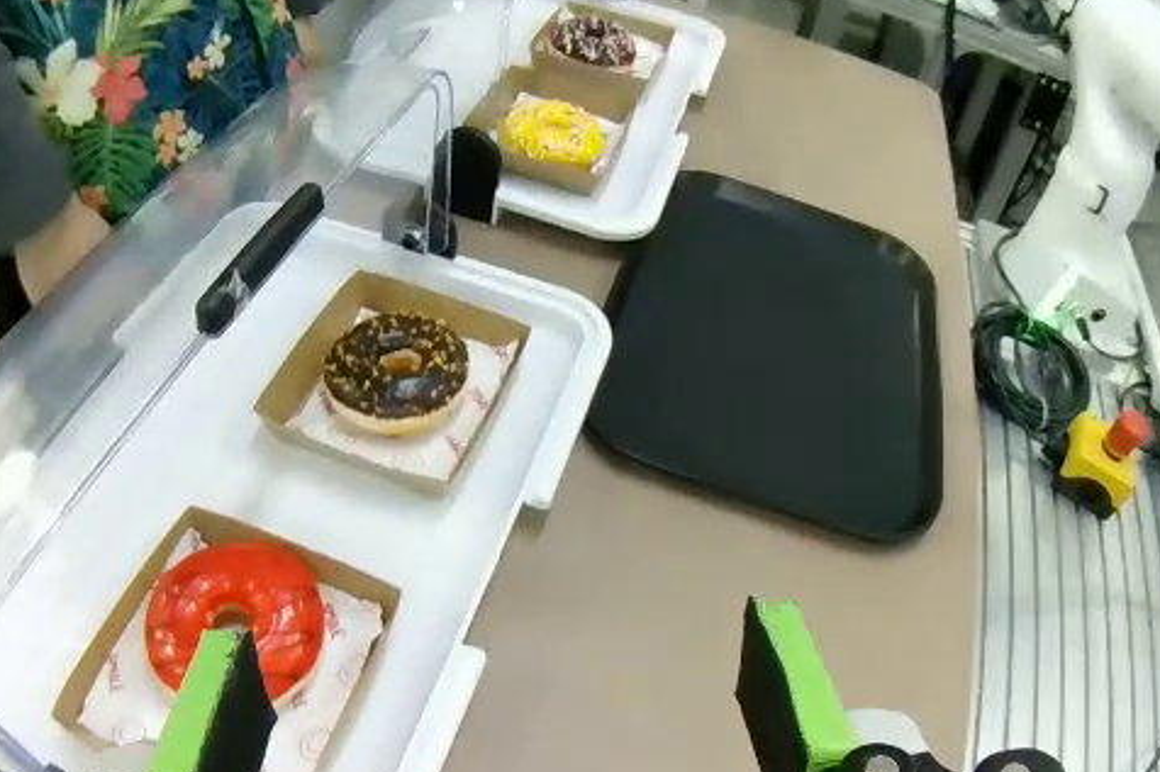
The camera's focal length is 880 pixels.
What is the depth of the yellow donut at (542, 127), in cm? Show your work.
Real span ≈ 9.1 cm
Edges: (503, 122), (606, 140)
Span in pixels = √((606 − 503)² + (140 − 122)²) = 105 px
Distance = focal length × real span / span in pixels = 880 × 9.1 / 105 = 76.3 cm
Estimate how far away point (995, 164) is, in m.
1.799
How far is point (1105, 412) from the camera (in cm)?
82.6
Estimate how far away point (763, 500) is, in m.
0.534
